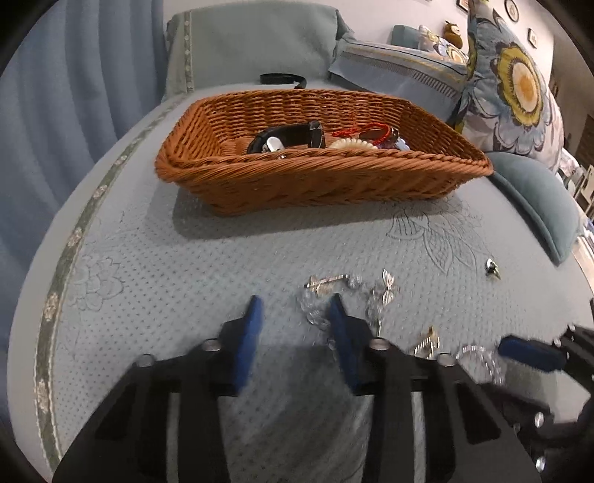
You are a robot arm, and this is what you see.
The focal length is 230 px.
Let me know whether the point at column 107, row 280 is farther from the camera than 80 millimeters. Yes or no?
yes
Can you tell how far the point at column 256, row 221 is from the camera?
17 centimeters
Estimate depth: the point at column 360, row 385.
6 centimeters
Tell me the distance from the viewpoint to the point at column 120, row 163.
26 centimeters
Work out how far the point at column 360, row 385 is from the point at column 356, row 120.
30 centimeters
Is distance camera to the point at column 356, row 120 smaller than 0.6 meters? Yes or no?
yes
